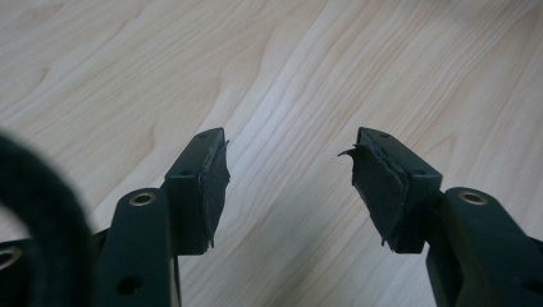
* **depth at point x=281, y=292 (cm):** 11
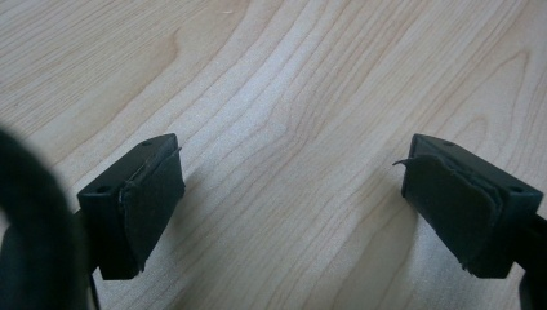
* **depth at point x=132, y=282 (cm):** 9
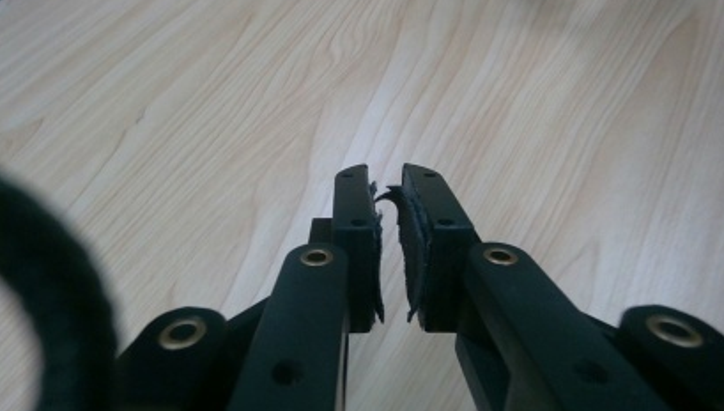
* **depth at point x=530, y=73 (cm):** 19
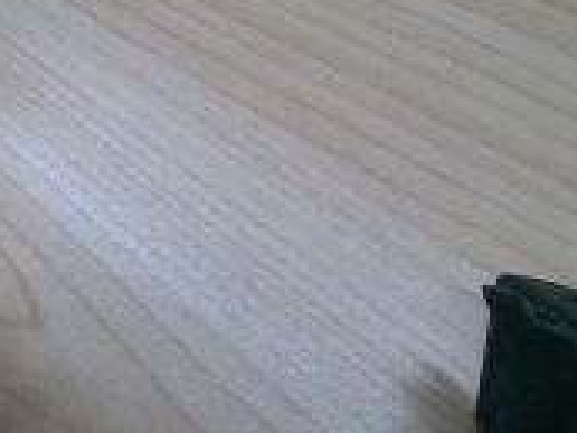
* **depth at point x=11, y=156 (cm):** 12
